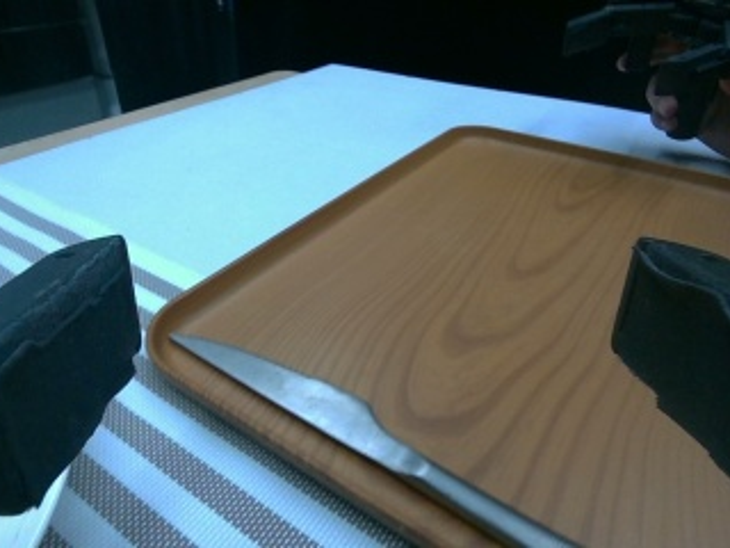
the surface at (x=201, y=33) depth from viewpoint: 1.89 metres
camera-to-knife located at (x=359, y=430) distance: 0.19 metres
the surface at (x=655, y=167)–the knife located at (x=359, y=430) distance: 0.36 metres
